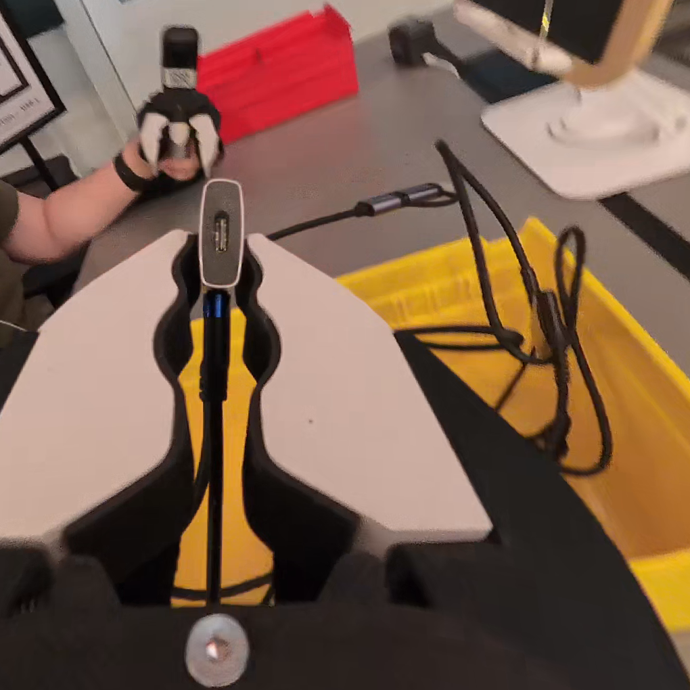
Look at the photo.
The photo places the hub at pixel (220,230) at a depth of 11.1 cm.
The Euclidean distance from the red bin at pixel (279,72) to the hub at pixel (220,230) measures 78.0 cm.
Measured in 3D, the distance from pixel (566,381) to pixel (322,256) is 31.0 cm.
